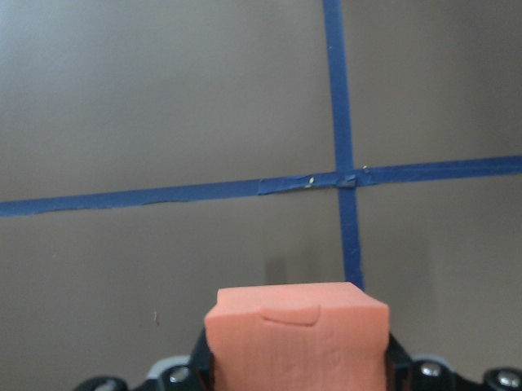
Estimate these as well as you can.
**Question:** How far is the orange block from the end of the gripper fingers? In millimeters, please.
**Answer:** Around 39 mm, I'd say.

